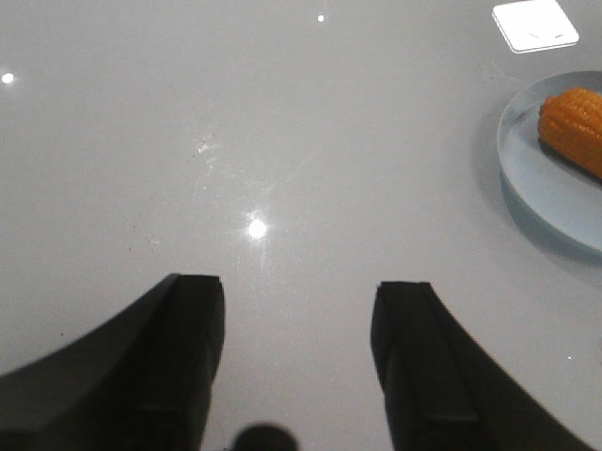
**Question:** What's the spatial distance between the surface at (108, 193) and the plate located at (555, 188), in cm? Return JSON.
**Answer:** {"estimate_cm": 37.1}

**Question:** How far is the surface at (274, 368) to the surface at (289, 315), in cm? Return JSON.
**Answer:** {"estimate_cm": 3.8}

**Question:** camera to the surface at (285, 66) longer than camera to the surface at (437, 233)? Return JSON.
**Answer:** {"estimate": true}

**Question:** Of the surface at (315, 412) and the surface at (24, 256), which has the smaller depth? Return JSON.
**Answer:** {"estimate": "surface at (315, 412)"}

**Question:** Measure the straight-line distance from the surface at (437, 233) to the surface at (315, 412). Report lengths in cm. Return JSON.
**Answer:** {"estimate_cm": 16.0}

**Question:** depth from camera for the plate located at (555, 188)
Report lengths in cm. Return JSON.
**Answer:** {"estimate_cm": 37.5}

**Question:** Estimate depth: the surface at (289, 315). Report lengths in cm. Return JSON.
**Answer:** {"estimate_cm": 33.1}

